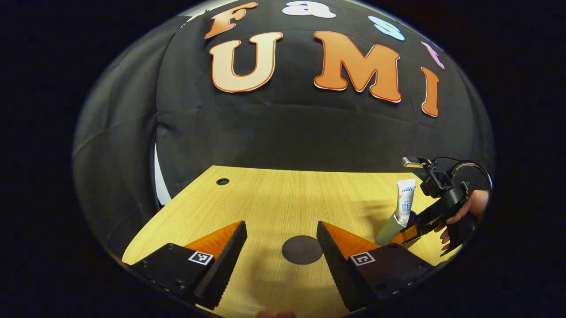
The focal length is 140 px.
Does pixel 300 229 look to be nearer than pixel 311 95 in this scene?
Yes

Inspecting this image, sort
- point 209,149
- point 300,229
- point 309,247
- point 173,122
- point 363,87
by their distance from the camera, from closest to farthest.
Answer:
point 309,247
point 300,229
point 363,87
point 173,122
point 209,149

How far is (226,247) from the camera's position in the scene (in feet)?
0.288

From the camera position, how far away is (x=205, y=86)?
47.6cm

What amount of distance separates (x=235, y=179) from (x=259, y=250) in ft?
1.290

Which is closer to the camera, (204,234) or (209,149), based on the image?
(204,234)

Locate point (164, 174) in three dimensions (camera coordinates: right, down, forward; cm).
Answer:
(-62.3, 7.5, 54.9)

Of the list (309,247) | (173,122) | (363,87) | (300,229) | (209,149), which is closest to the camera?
(309,247)

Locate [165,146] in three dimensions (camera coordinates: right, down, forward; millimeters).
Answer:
(-576, -85, 510)

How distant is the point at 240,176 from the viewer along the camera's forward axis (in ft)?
2.065

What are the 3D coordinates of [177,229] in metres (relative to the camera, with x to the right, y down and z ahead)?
(-0.313, 0.228, 0.287)

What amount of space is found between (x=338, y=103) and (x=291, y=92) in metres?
0.183

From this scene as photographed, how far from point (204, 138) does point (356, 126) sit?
0.699m

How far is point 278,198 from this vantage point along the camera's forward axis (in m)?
0.490

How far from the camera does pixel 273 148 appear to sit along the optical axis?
625mm

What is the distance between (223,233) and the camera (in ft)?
0.361

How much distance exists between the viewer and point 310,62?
38.3 cm

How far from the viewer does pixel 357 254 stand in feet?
0.223

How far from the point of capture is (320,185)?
0.562 m

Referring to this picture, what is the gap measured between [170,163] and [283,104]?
0.633m

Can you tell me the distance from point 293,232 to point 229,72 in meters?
0.679

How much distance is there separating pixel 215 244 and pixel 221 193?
451mm

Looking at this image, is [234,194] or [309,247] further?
[234,194]
